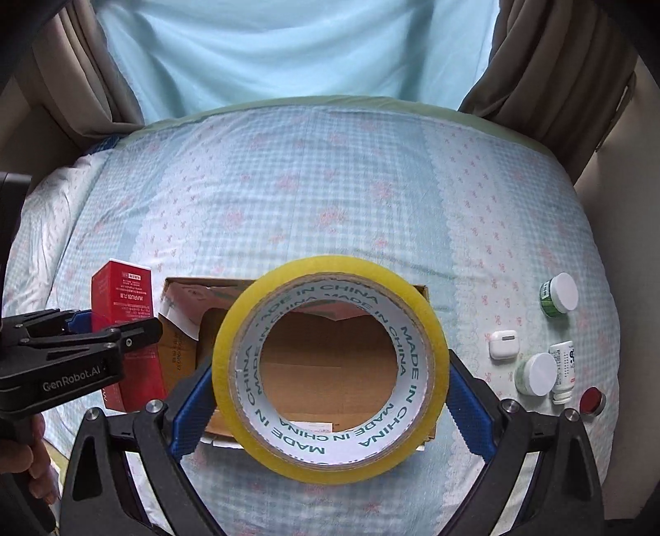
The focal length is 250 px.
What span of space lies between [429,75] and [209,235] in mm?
842

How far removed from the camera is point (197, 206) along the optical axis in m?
0.426

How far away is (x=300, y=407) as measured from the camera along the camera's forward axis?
0.991 ft

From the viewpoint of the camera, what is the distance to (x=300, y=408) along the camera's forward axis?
0.301m

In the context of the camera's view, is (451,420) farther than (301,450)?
Yes

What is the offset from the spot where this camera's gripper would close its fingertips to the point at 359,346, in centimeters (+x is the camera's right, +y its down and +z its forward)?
(3.9, 5.0, 19.8)

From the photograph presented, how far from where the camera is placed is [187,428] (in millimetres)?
64

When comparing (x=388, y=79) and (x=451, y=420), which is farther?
(x=388, y=79)

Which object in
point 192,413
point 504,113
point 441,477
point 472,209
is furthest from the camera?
point 504,113

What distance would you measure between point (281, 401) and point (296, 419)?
0.032 meters

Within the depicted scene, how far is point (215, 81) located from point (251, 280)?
34.92 inches

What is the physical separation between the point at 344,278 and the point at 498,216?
1.485 feet

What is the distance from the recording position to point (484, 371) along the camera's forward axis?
309 mm

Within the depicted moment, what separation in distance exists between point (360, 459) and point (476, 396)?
0.163ft

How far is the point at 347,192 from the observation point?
41.7cm

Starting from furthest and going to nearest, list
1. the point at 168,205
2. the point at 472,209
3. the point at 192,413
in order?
the point at 168,205 > the point at 472,209 > the point at 192,413

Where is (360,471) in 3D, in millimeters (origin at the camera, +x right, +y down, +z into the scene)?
(12, 75, 79)

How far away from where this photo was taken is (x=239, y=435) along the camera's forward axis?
0.081m

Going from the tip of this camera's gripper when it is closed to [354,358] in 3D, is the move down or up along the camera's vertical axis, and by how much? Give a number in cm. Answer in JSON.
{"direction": "down", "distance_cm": 6.4}

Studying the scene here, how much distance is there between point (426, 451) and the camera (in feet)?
0.895

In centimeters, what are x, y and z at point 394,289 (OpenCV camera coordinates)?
(2.5, 0.3, 9.4)

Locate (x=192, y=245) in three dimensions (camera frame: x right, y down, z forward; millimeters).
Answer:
(-241, -65, 397)

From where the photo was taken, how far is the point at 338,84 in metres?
0.674

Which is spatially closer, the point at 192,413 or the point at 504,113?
the point at 192,413

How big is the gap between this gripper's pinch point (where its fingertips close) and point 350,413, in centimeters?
21.5

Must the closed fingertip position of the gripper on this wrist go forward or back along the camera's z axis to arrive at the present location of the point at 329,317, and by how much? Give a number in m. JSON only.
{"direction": "forward", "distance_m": 0.204}

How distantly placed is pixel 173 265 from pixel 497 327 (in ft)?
1.805
